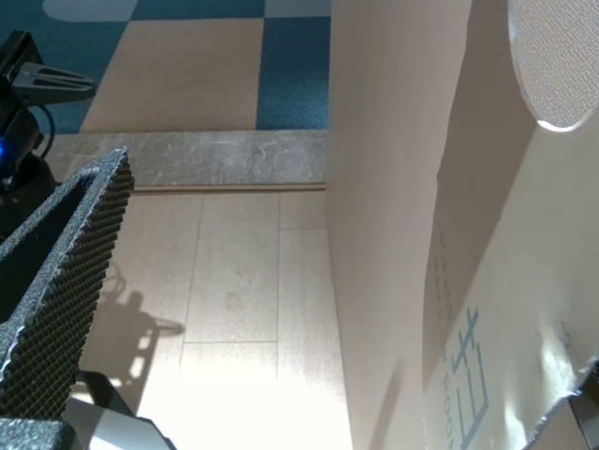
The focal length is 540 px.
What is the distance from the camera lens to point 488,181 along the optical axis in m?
0.111

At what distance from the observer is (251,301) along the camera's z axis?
120.1 cm

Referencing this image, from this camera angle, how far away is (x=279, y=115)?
1.630 metres

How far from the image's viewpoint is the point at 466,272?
0.412 ft

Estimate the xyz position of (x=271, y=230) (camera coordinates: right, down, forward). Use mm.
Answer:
(-70, 11, 1335)

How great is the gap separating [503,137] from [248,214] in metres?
1.279

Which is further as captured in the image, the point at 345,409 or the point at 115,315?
the point at 115,315

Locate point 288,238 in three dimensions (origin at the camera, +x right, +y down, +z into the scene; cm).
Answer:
(-2.8, 3.1, 131.2)

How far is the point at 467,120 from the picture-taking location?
127 millimetres

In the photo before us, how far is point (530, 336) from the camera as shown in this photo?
3.41 inches

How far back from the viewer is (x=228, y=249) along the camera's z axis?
1303 mm

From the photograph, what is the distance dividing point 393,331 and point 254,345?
0.627m

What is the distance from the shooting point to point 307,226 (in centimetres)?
133.2

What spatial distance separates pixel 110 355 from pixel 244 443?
346mm

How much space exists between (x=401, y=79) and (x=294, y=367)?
2.504ft

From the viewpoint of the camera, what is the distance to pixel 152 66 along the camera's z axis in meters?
1.863

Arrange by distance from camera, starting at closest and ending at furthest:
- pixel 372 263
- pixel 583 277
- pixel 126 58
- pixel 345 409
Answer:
pixel 583 277 < pixel 372 263 < pixel 345 409 < pixel 126 58

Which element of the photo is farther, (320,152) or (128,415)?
(320,152)

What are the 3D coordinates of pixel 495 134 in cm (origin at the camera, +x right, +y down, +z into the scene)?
(3.9, -1.8, 10.8)

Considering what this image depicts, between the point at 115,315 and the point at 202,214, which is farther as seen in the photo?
the point at 202,214

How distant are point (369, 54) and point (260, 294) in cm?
72.1

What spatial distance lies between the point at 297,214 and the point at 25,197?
2.716 feet

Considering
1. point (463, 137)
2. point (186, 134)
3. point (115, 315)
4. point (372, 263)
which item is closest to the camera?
point (463, 137)
